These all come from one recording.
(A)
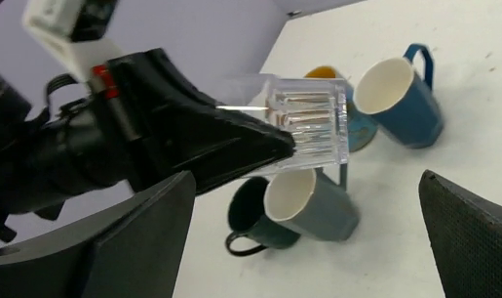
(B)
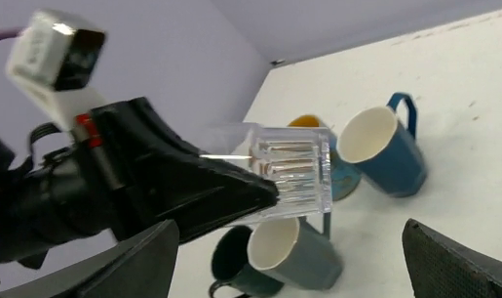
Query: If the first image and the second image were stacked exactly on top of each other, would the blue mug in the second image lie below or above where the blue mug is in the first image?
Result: below
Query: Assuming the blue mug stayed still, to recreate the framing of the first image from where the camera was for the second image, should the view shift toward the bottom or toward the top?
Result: toward the bottom
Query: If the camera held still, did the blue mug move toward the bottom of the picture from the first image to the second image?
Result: yes
